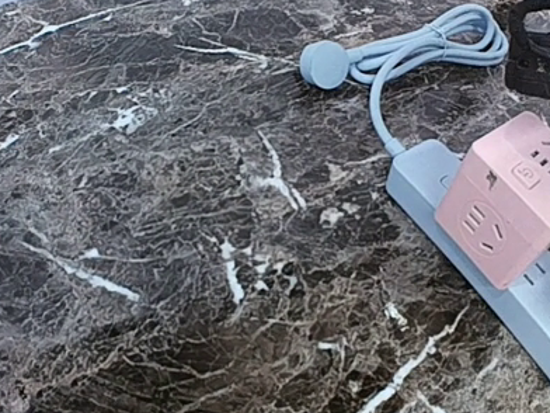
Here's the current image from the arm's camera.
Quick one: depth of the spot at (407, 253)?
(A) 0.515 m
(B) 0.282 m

B

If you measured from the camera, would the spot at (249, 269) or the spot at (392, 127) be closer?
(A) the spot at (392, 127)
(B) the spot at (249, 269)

B

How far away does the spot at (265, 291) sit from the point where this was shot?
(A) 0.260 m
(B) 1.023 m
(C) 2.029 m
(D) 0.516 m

A

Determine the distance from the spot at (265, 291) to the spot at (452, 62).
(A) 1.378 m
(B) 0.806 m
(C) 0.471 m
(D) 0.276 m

D

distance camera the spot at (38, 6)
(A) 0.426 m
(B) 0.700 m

A

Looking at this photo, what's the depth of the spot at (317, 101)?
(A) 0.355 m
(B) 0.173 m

A

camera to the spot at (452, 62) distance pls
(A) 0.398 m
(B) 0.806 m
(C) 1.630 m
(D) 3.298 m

A

